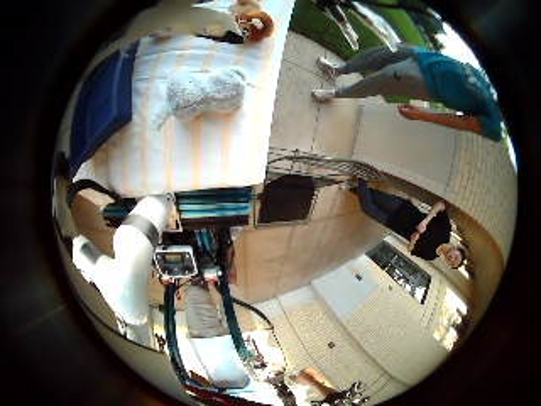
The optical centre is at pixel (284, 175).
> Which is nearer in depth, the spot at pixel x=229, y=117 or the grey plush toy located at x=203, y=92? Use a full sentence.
Checking the spot at pixel x=229, y=117 against the grey plush toy located at x=203, y=92, the one with less depth is the grey plush toy located at x=203, y=92.
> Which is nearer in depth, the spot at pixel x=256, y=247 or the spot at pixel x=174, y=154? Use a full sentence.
Checking the spot at pixel x=256, y=247 against the spot at pixel x=174, y=154, the one with less depth is the spot at pixel x=174, y=154.
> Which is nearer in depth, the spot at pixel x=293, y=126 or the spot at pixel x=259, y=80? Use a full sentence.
Checking the spot at pixel x=293, y=126 against the spot at pixel x=259, y=80, the one with less depth is the spot at pixel x=259, y=80.
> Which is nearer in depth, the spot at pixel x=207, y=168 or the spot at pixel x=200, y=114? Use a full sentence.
Checking the spot at pixel x=207, y=168 against the spot at pixel x=200, y=114, the one with less depth is the spot at pixel x=200, y=114.
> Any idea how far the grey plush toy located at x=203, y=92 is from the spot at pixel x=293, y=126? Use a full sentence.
The estimated distance from the spot at pixel x=293, y=126 to the grey plush toy located at x=203, y=92 is 945 mm.
